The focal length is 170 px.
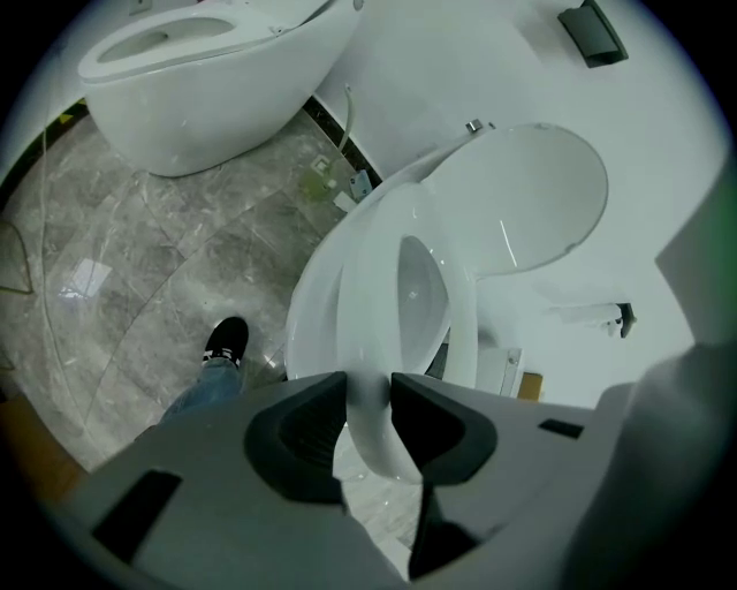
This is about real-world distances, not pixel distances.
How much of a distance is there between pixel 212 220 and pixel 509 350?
151.5 cm

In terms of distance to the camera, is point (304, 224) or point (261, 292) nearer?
point (261, 292)

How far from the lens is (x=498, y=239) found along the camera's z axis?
1.207 feet

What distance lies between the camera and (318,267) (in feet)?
0.751

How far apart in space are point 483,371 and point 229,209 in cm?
142.2

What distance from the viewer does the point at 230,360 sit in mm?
396

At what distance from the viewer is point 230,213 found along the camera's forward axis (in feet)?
1.498

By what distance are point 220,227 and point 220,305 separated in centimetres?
25.2

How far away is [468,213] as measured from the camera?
0.365 m

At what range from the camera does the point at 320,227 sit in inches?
25.73

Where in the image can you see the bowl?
[308, 318]

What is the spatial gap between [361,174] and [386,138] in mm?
209

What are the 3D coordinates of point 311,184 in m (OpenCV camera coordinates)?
(-0.214, -0.417, 0.587)

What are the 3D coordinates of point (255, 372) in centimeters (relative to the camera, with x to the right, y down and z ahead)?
(-36.5, 26.1, 47.8)

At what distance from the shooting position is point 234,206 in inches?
18.20

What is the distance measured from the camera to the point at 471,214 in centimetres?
36.3

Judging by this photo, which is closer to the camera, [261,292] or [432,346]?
[432,346]

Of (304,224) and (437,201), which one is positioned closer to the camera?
(437,201)
